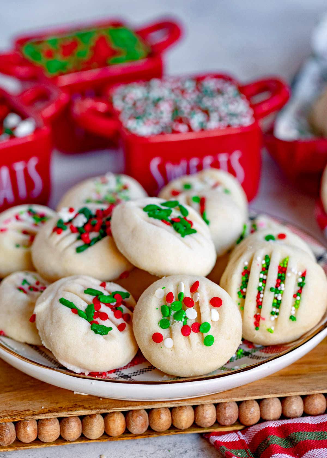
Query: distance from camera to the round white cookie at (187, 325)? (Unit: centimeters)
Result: approx. 34.8 centimeters
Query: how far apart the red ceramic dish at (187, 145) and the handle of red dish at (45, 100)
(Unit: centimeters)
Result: approx. 9.6 centimeters
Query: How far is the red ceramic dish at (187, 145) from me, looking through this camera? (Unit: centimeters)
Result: approx. 44.7 centimeters
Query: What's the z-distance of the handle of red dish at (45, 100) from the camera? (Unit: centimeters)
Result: approx. 48.7 centimeters
